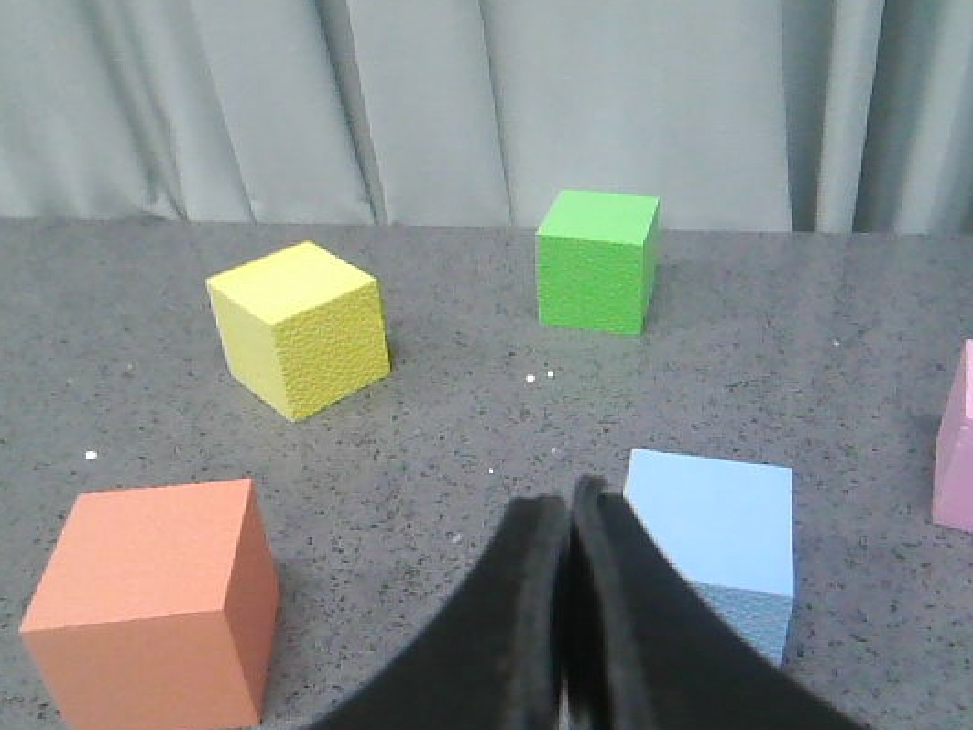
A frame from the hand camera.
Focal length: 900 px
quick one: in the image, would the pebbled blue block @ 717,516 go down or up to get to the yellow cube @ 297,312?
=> up
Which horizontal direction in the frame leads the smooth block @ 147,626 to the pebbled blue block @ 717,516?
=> right
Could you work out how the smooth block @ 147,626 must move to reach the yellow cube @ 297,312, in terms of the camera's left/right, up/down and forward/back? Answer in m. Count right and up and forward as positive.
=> 0.001, 0.103, 0.150
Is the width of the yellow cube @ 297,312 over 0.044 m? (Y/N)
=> Y
